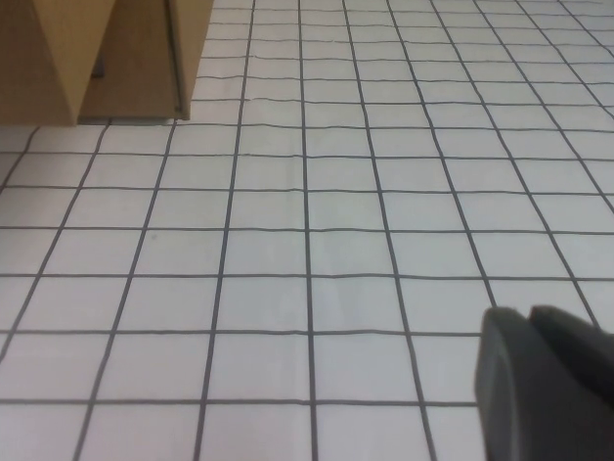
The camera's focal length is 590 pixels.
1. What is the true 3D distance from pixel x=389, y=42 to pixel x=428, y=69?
Approximately 64 mm.
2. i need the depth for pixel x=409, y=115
Approximately 453 mm.
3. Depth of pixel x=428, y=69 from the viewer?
Approximately 515 mm.
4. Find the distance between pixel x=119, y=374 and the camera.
Approximately 266 mm.
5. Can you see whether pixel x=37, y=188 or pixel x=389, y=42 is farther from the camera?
Pixel x=389, y=42.
